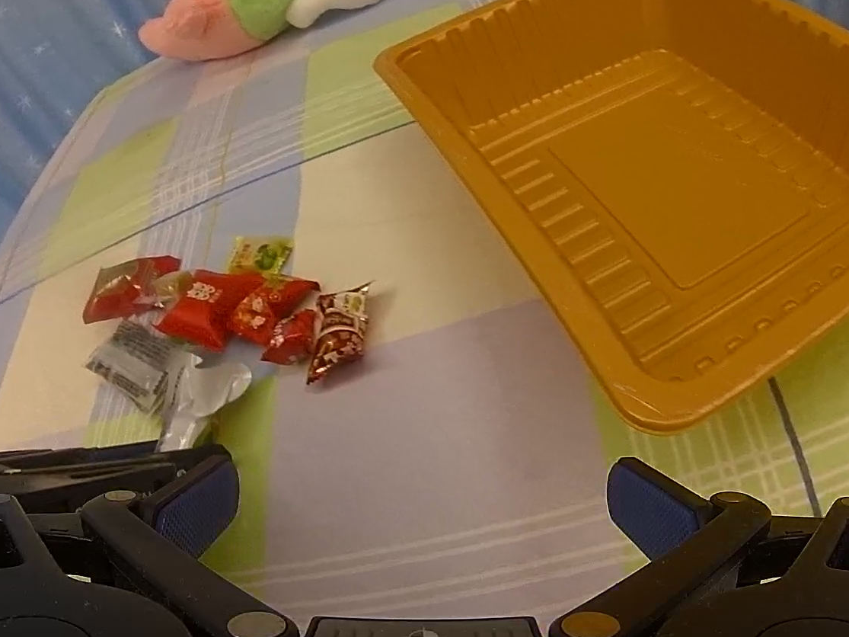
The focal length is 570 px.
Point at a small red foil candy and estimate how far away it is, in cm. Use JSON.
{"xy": [291, 343], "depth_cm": 26.8}
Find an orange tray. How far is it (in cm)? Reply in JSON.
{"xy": [705, 171], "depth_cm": 26.1}
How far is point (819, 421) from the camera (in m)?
0.175
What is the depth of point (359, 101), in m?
0.404
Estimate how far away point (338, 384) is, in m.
0.265
